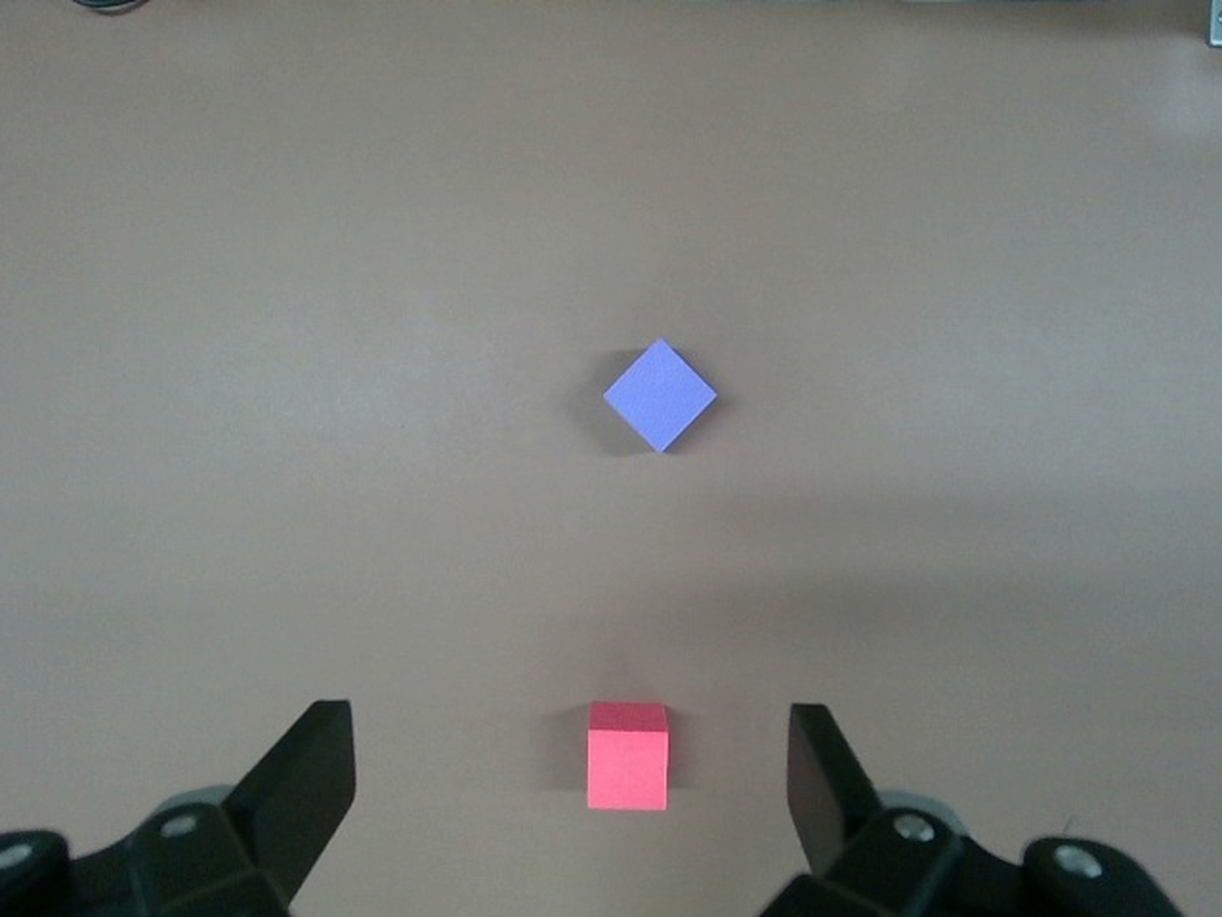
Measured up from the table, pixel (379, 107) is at zero centimetres.
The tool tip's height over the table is forty-four centimetres.
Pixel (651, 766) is six centimetres above the table.
